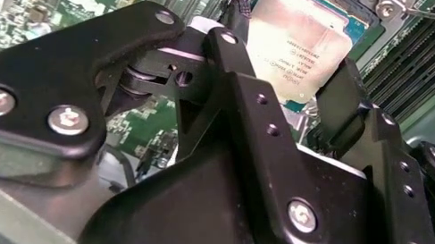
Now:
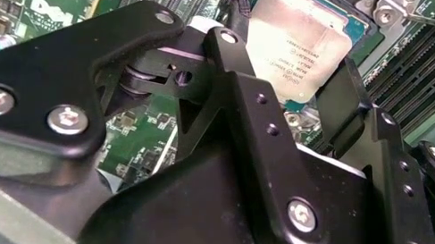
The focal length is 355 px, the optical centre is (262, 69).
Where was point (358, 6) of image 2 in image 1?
[362, 1]
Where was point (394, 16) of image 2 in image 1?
[394, 10]
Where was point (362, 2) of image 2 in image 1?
out of view
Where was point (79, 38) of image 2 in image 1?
on the gripper
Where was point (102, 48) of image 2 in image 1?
on the gripper
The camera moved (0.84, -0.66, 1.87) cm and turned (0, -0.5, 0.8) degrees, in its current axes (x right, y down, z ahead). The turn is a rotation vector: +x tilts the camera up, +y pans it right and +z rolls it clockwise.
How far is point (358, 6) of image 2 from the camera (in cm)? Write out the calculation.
Same point in image 1: (362, 1)
Lens distortion: small
Without the rotation = (362, 1) rotated by (0, 0.5, -0.8) degrees = (364, -1)
Shift in y = -1 - 6 = -7 px, too small to triangulate
Estimated depth ≈ 15.4 cm
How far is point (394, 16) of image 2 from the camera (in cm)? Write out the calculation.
Same point in image 1: (394, 10)
Lens distortion: small
Without the rotation = (394, 10) rotated by (0, 0.5, -0.8) degrees = (397, 8)
Shift in y = 8 - 16 = -8 px, too small to triangulate
Estimated depth ≈ 15.3 cm
